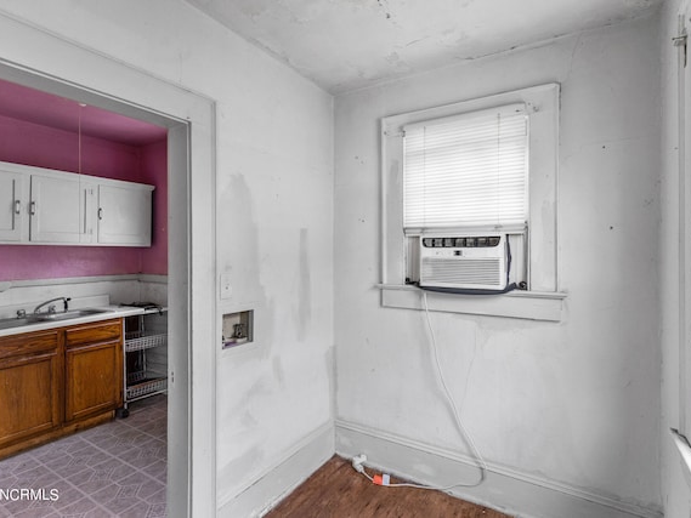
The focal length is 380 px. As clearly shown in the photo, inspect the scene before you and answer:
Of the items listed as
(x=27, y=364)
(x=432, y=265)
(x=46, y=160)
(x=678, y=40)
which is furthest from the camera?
(x=46, y=160)

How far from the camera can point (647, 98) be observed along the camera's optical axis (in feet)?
5.83

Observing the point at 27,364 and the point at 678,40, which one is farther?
the point at 27,364

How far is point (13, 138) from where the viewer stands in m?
3.12

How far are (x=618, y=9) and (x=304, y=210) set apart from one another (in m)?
1.83

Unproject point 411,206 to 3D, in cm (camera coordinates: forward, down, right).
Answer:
(238, -33, 41)

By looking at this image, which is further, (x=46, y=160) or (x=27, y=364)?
(x=46, y=160)

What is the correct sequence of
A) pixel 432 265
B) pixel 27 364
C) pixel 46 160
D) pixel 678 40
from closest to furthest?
pixel 678 40, pixel 432 265, pixel 27 364, pixel 46 160

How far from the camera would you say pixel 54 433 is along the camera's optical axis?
9.32ft

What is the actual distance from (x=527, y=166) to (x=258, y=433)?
6.73 feet

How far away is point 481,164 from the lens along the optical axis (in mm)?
2155

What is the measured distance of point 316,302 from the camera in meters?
2.54

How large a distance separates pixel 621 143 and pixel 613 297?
2.43ft

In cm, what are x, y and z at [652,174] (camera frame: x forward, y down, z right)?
(177, -39, 141)

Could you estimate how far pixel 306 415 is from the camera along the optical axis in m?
2.44

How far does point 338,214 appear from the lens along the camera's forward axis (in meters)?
2.66

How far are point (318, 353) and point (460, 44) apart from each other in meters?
2.03

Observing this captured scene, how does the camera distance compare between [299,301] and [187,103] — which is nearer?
[187,103]

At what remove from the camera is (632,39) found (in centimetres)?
180

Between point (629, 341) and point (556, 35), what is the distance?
61.3 inches

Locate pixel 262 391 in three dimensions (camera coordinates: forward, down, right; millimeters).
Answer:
(2125, 745, -466)

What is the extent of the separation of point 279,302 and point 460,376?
1.16 metres

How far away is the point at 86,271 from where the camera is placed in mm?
3604
